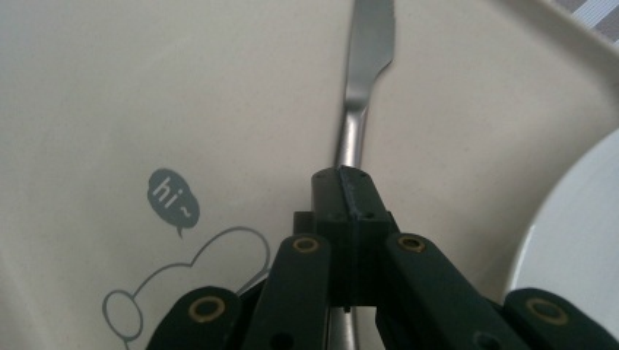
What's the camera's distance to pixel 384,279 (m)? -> 0.073 m.
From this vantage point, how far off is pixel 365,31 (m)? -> 0.154 m.
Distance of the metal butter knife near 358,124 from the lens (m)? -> 0.142 m.
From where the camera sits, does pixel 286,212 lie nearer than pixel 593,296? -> No.
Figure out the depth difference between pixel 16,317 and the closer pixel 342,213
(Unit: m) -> 0.051 m.
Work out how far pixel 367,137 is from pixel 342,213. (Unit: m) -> 0.066 m.
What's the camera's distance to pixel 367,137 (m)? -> 0.140 m.
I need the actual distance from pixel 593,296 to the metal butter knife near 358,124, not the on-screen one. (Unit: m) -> 0.099 m.
